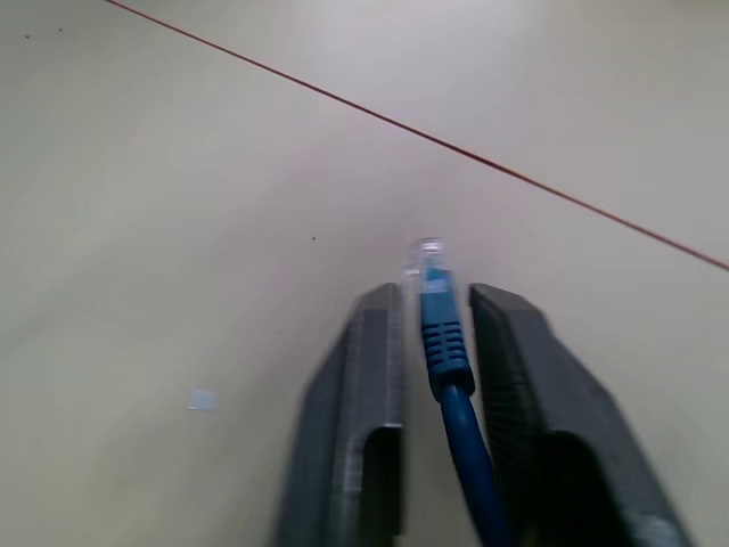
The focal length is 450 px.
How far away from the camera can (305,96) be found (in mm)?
161

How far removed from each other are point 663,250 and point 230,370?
121mm

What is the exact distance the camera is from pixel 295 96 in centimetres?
16.1

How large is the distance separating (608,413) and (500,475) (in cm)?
2.1

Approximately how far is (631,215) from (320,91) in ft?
0.363

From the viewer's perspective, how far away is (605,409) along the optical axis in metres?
0.062

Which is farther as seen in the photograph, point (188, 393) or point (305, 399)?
point (188, 393)

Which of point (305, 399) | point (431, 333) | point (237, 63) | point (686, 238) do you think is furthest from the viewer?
point (237, 63)

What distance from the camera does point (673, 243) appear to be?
128 millimetres

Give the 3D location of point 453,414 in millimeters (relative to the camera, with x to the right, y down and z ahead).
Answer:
(17, 25, 81)

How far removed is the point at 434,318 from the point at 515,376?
1.11 inches

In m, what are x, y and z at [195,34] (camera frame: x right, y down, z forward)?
(-0.066, -0.097, 0.181)

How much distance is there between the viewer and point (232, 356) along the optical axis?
0.103 m

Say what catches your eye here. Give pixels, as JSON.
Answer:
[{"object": "blue Ethernet cable", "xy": [437, 331]}]

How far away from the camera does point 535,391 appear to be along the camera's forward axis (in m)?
0.063

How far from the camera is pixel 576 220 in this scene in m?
0.131

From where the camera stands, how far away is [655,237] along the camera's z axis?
5.06 inches

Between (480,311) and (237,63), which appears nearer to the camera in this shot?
(480,311)
